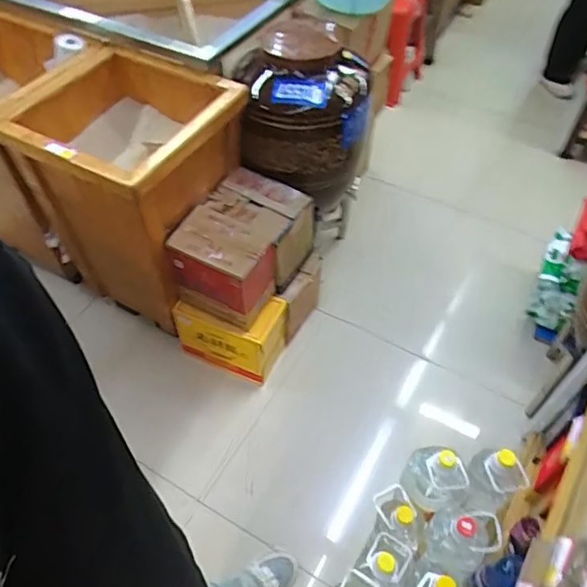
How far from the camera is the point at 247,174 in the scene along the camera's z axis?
1617 millimetres

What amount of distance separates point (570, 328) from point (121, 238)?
148.7 centimetres

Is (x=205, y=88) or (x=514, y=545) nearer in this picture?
(x=514, y=545)

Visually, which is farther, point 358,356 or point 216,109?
point 358,356

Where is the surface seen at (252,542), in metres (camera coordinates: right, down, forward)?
(-0.117, 0.711, 1.539)

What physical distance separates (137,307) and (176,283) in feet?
0.782

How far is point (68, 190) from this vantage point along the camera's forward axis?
4.767 feet

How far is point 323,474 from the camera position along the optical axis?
1.874 meters

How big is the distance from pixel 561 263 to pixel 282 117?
3.755 feet

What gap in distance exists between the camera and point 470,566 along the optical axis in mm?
1361

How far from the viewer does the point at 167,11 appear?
6.039 feet

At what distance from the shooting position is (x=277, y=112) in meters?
1.527

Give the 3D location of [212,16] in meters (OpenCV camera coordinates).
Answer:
(-0.293, -0.998, 1.934)

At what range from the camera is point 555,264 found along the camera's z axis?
6.490ft

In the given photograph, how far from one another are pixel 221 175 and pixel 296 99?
29.5 cm

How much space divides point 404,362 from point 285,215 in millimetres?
750

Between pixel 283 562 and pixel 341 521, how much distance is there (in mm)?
543

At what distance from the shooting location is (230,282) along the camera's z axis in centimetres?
144.2

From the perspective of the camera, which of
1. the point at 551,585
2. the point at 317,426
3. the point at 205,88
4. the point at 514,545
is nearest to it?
the point at 551,585

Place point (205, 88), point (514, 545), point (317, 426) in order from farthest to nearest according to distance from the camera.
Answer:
1. point (317, 426)
2. point (205, 88)
3. point (514, 545)

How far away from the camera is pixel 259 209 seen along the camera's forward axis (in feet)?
5.218

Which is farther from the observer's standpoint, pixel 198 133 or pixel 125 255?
pixel 125 255

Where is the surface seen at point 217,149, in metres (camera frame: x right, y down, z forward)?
(-0.206, -0.387, 1.441)
